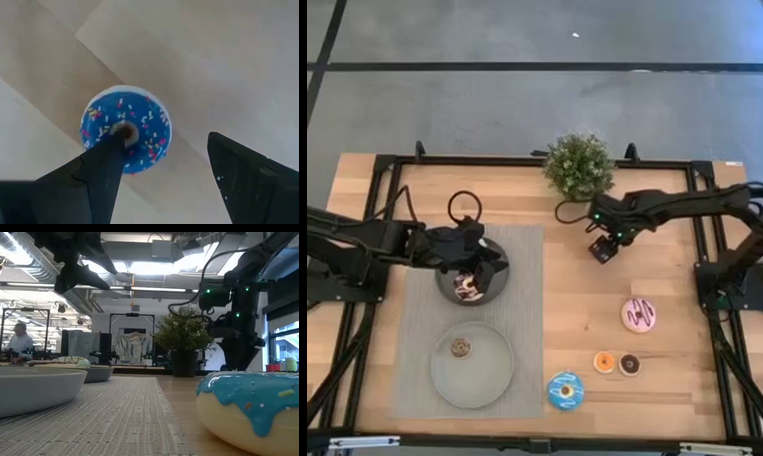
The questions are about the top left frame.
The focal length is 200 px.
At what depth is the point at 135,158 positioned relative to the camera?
10.7cm

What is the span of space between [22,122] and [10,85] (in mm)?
23

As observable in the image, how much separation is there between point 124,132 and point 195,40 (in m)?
0.063

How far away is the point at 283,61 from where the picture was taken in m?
0.112

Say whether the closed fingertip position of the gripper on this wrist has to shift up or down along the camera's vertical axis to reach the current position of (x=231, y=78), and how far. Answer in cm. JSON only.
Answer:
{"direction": "up", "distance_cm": 3.7}

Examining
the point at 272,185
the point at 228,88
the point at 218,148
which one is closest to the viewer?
the point at 272,185

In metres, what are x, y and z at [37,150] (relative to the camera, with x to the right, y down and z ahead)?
(-0.071, 0.024, 0.127)

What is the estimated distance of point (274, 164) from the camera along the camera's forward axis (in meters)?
0.072

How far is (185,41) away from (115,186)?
3.27 inches

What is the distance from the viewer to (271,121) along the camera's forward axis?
0.120 m

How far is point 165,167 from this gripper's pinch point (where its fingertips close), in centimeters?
2.6

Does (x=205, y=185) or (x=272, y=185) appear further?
(x=205, y=185)

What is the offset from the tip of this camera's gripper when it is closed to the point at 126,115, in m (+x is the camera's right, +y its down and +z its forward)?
(-0.022, -0.016, -0.008)

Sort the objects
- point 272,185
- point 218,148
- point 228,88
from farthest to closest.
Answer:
1. point 228,88
2. point 218,148
3. point 272,185

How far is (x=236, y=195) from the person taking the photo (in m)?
0.081

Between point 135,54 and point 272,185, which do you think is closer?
point 272,185

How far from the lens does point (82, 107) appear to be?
0.121m

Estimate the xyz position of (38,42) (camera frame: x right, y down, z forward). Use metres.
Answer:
(-0.063, -0.039, 0.113)

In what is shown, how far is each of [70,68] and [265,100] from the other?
0.115m

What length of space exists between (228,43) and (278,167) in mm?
70

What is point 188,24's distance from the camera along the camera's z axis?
109 mm

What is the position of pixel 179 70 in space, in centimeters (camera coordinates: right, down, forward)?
(1.7, -2.4, 11.5)

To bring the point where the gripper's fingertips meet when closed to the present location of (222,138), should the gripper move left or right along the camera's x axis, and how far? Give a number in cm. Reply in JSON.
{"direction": "right", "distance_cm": 2.6}

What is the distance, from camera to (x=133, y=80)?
116 millimetres

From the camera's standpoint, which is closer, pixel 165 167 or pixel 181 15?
pixel 181 15

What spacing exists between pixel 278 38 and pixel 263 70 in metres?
0.019

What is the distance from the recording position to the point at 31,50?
0.114 meters
